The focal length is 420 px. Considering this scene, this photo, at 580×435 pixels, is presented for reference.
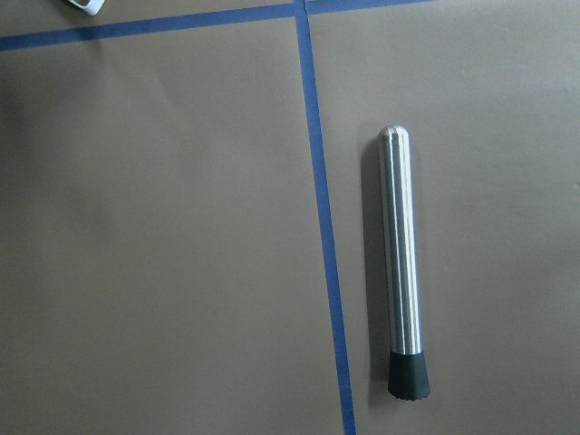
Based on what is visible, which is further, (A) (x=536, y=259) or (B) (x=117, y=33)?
(A) (x=536, y=259)

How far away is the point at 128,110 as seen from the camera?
0.319 m

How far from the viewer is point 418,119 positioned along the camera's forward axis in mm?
329

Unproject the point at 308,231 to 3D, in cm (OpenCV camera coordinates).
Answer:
(1.4, 0.9, 33.4)

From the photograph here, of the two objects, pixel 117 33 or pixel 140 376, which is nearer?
pixel 117 33

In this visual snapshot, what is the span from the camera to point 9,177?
0.320 metres

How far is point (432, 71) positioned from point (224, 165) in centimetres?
17.7

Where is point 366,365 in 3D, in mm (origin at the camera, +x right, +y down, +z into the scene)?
(62, 120, 346)

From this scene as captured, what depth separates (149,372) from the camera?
33.9 cm

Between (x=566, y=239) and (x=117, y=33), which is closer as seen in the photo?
(x=117, y=33)

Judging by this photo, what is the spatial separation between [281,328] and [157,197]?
0.143 meters

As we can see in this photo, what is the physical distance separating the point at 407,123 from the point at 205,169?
16.1 centimetres

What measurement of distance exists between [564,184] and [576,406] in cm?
19.1

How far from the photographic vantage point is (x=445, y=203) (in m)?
0.337

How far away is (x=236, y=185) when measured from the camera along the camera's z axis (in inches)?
12.92

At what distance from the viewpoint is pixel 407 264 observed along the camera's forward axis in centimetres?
32.6

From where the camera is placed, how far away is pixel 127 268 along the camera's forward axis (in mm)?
330

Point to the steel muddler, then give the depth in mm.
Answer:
(401, 263), 326 mm
